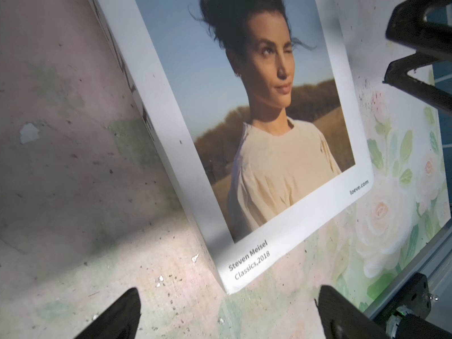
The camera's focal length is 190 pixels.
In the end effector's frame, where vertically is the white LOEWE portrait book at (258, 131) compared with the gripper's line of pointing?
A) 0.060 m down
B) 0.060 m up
B
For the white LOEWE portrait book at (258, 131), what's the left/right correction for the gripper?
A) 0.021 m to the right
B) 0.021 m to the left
A
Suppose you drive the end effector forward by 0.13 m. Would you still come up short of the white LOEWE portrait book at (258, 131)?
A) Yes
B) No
B
